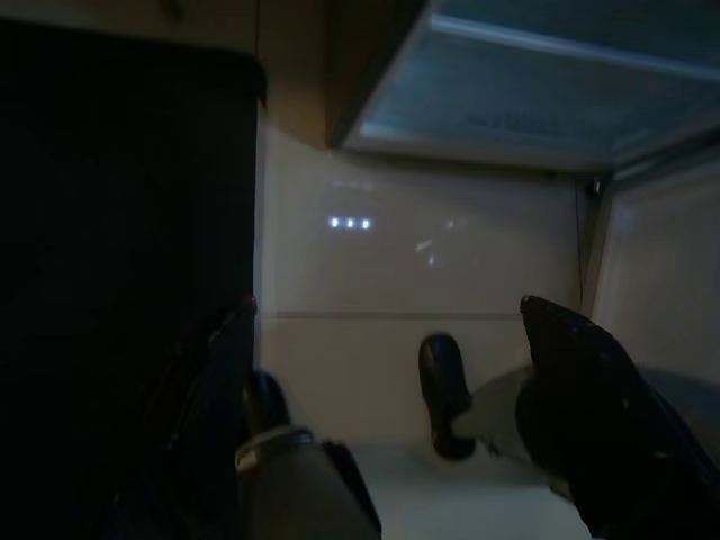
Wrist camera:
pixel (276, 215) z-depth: 24.8 inches
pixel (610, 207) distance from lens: 28.2 inches
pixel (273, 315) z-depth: 24.3 inches
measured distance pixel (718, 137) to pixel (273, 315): 24.3 inches
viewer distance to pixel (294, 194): 25.2 inches
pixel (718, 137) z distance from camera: 22.2 inches
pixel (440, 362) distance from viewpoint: 25.6 inches
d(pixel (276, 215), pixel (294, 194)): 1.6 inches
